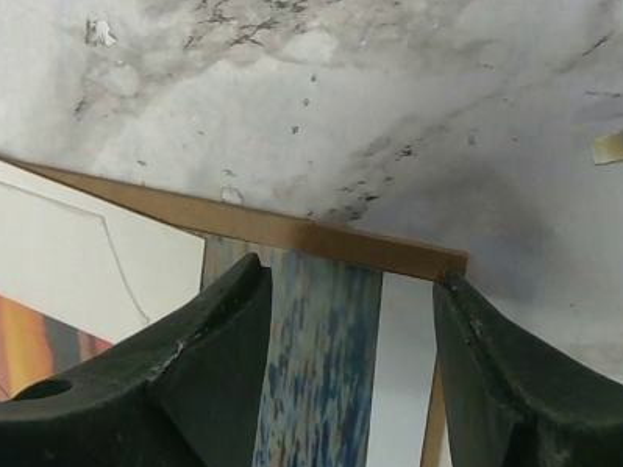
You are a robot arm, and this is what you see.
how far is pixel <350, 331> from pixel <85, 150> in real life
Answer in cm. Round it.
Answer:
roughly 9 centimetres
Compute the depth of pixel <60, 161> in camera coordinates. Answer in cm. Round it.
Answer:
18 centimetres from the camera.
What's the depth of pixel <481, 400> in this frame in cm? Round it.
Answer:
Estimated at 9 centimetres.
